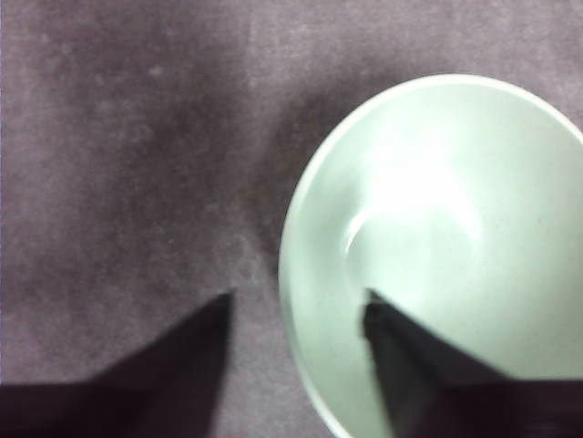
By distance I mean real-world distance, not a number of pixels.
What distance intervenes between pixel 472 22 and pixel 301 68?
0.100m

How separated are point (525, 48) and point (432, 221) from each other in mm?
116

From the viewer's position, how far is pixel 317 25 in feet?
0.651

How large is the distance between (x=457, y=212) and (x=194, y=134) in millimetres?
125

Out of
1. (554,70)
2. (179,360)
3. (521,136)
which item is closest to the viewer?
(179,360)

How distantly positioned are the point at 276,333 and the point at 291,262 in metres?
0.063

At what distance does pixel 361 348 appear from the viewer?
0.586 feet

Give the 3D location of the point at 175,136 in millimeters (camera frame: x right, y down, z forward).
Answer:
(-53, -36, 177)

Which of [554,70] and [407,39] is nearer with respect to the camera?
[407,39]

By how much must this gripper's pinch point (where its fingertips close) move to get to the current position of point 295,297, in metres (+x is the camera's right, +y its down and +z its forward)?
(-0.002, -0.004, 0.012)

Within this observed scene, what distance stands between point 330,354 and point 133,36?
155 mm

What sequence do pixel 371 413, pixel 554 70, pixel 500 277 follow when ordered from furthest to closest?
pixel 554 70, pixel 500 277, pixel 371 413

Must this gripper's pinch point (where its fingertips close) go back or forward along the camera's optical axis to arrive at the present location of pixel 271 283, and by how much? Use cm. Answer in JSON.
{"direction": "forward", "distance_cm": 5.8}

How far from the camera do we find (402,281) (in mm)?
193

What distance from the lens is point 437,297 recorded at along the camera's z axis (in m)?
0.194

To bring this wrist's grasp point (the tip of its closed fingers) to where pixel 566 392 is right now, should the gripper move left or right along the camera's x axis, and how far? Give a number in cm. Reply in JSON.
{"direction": "right", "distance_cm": 3.5}

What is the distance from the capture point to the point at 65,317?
0.526 feet

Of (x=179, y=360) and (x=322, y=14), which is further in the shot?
(x=322, y=14)

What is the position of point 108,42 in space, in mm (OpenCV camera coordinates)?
(-80, -74, 175)

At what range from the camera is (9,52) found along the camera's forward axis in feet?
0.542

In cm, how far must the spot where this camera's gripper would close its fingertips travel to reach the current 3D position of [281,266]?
1.7

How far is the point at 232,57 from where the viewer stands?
0.187 m

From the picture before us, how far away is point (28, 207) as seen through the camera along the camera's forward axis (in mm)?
161

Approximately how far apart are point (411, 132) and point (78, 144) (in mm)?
134

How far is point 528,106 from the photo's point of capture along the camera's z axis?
0.157m

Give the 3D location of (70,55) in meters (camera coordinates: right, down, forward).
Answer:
(-0.094, -0.068, 0.171)

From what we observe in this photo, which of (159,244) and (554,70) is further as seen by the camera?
(554,70)
